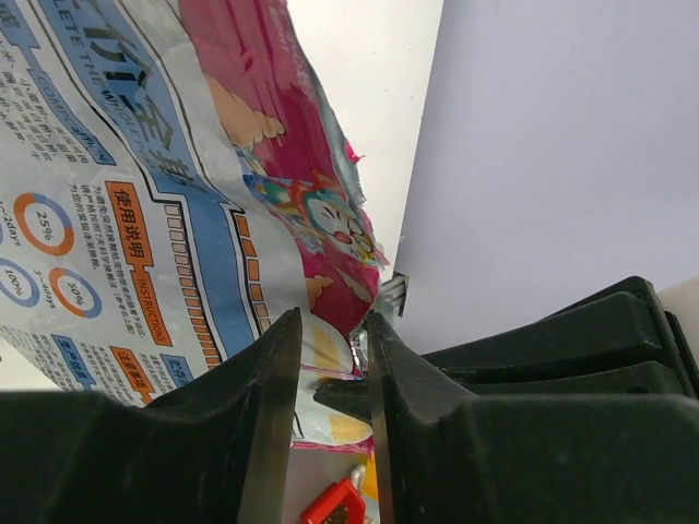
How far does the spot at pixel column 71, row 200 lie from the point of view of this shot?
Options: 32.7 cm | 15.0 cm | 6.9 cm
15.0 cm

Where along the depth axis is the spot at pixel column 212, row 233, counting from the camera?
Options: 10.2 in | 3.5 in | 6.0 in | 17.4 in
6.0 in

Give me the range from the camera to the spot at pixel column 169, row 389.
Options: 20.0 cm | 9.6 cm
20.0 cm

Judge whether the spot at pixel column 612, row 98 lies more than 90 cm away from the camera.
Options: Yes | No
No

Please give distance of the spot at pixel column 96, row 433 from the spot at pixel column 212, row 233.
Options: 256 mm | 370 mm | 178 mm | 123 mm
123 mm

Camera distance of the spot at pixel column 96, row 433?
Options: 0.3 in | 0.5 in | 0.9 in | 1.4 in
1.4 in

